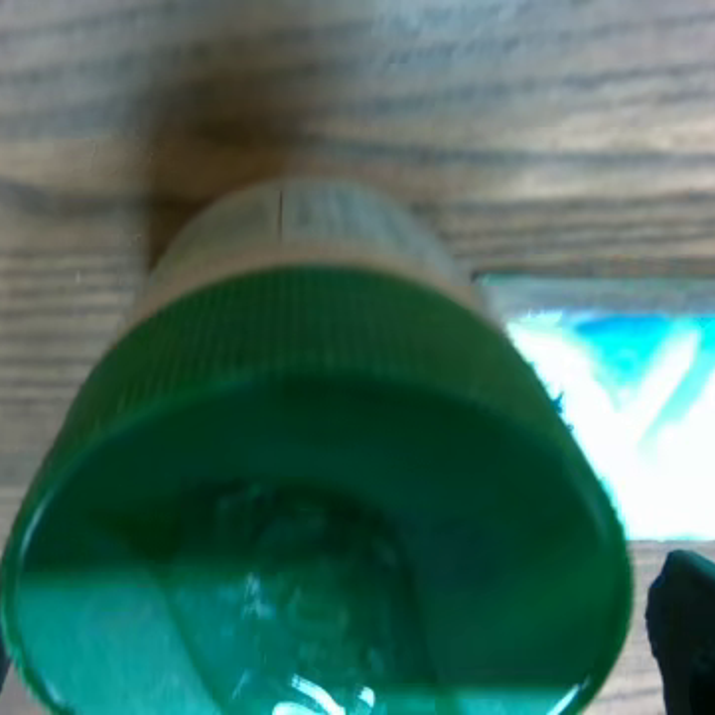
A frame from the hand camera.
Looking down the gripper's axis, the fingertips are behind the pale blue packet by three centimetres.
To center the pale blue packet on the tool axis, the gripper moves eight centimetres to the right and two centimetres up.
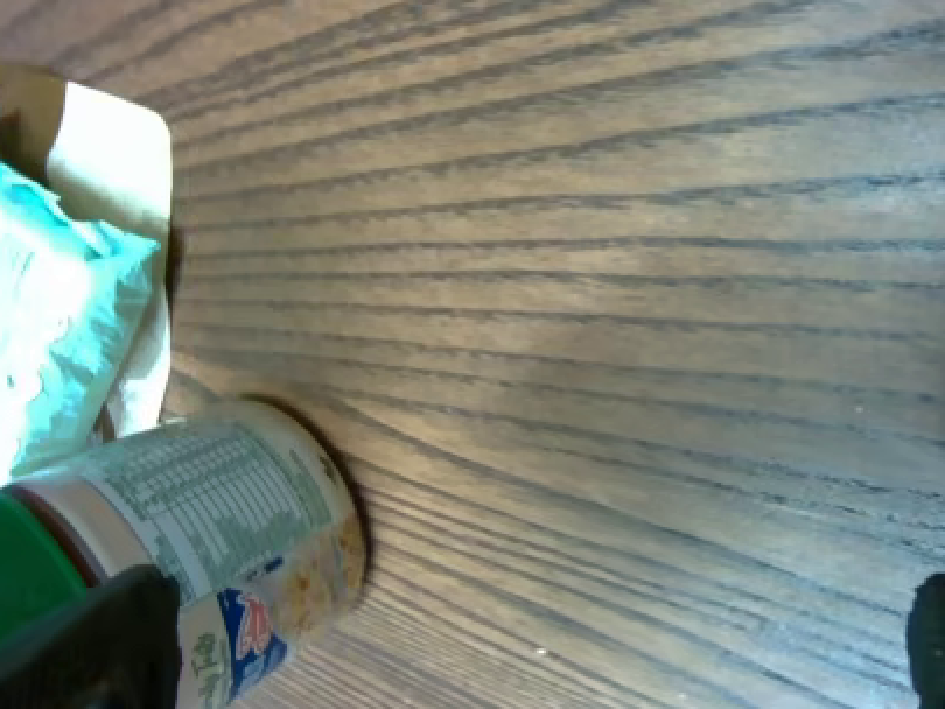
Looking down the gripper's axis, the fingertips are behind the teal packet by ten centimetres.
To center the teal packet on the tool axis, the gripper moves fourteen centimetres to the left and one centimetre up.
